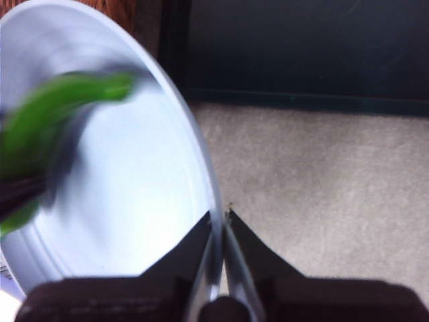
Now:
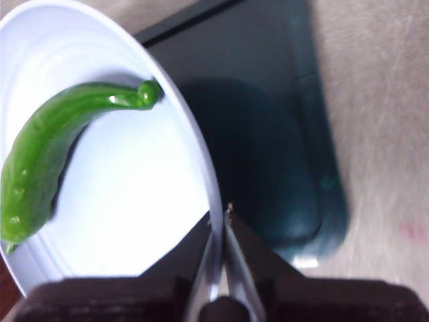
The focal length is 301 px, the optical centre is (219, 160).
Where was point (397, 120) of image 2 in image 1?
out of view
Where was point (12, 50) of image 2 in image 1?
out of view
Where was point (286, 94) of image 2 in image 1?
out of view
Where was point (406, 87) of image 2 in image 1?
out of view
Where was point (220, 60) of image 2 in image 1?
out of view
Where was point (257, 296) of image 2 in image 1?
on the gripper
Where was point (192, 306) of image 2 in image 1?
on the gripper
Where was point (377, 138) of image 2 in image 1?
out of view
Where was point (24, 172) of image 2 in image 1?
out of view
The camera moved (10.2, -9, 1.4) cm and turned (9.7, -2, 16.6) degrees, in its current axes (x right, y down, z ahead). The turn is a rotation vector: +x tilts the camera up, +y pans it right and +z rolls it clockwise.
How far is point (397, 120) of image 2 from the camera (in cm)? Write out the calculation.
In image 1: out of view, so can't triangulate
Estimated depth ≈ 14.8 cm
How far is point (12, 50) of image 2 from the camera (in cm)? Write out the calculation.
In image 1: out of view, so can't triangulate
Estimated depth ≈ 16.7 cm
